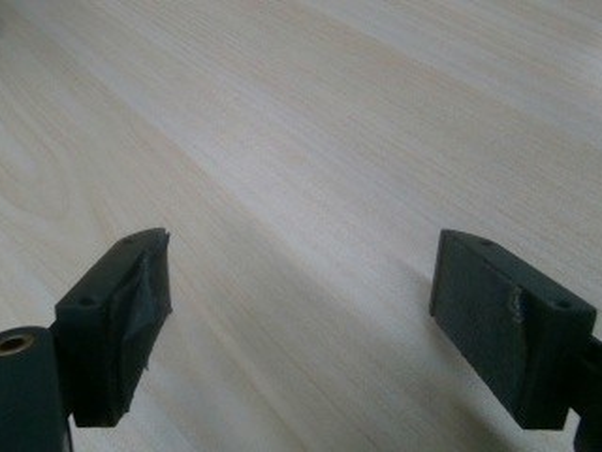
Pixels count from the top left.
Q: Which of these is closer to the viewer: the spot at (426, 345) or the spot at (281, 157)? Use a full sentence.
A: Between the spot at (426, 345) and the spot at (281, 157), the one more in the foreground is the spot at (426, 345).
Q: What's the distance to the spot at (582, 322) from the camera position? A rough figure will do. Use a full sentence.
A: Measured from the camera, the spot at (582, 322) is 7 cm away.
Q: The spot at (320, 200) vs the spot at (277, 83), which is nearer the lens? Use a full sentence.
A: Of the two, the spot at (320, 200) and the spot at (277, 83), the one nearest the camera is the spot at (320, 200).
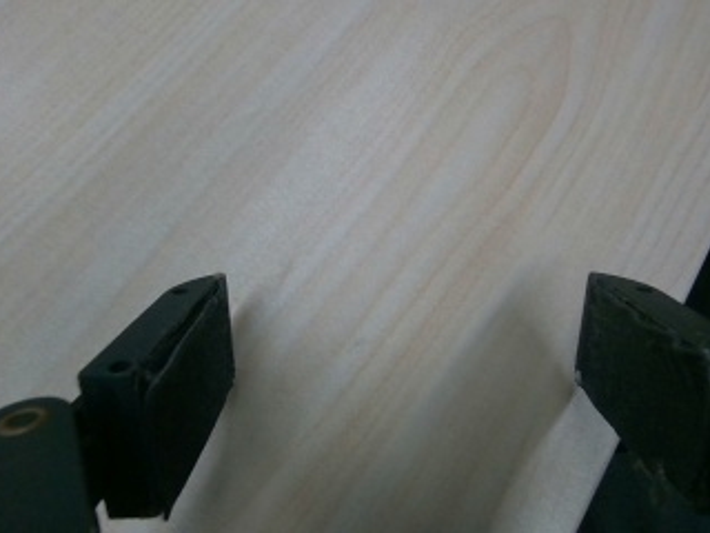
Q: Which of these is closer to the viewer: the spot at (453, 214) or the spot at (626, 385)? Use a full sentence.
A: Between the spot at (453, 214) and the spot at (626, 385), the one more in the foreground is the spot at (626, 385).
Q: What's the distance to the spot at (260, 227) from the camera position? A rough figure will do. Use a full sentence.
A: Measured from the camera, the spot at (260, 227) is 11 cm away.
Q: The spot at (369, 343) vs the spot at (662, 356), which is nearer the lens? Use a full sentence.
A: Of the two, the spot at (369, 343) and the spot at (662, 356), the one nearest the camera is the spot at (662, 356).
